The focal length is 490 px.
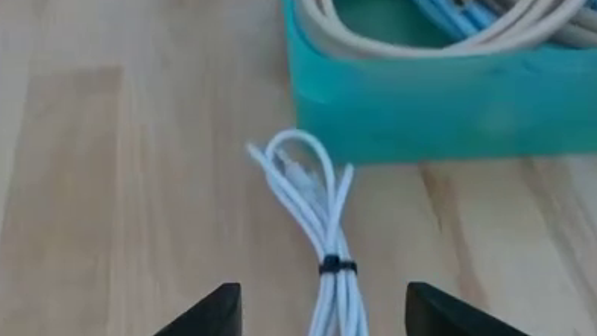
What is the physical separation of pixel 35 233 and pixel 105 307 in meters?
0.049

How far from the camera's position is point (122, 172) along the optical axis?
0.738ft

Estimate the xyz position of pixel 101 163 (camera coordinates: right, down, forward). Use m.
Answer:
(-0.093, -0.002, 0.227)

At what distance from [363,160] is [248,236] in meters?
0.065

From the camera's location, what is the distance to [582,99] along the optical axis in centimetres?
21.7

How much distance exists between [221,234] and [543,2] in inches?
6.59

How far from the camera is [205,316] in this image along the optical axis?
84 millimetres

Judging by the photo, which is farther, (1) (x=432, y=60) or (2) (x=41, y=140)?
(2) (x=41, y=140)

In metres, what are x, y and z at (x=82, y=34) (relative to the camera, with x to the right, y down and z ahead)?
(-0.123, -0.076, 0.281)

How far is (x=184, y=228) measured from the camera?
0.209m

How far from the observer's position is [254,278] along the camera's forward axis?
0.197 meters

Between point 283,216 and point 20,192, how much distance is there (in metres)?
0.119

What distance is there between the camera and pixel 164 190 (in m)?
0.220

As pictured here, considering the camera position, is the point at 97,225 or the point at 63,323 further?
the point at 97,225

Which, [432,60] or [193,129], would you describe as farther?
[193,129]

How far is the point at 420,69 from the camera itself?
194 mm

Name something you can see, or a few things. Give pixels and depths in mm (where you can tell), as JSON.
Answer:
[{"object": "bundled white cable", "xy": [327, 297]}, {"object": "teal tray", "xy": [515, 95], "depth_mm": 210}]

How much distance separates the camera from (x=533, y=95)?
21.1 centimetres
